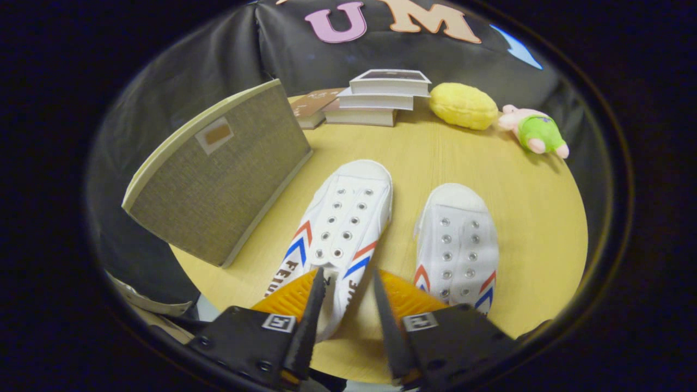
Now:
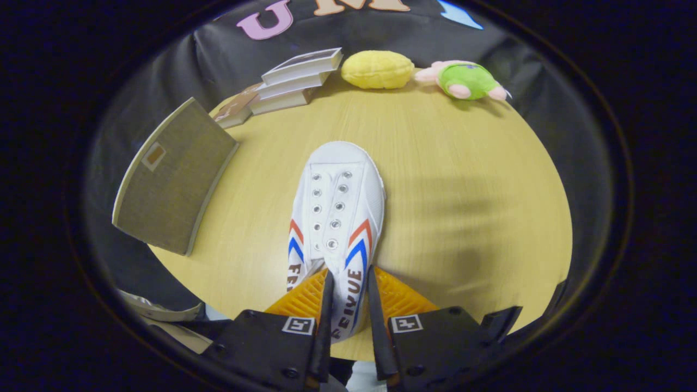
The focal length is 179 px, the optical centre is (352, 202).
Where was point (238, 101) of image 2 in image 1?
[307, 103]
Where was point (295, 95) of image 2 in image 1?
[381, 112]
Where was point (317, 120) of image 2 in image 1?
[408, 147]
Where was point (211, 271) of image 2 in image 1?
[251, 292]
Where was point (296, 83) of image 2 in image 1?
[384, 99]
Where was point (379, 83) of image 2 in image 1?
[466, 121]
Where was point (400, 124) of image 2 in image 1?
[488, 171]
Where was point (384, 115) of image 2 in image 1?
[473, 157]
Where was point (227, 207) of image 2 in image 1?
[291, 223]
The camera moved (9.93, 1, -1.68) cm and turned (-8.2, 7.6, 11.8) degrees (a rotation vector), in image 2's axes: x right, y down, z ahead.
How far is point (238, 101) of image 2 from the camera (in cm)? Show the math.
Same point in image 1: (307, 103)
Lens distortion: too large to triangulate
Estimated depth ~ 37.3 cm
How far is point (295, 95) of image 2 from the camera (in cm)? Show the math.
Same point in image 1: (381, 112)
Lens distortion: too large to triangulate
Estimated depth ~ 31.2 cm
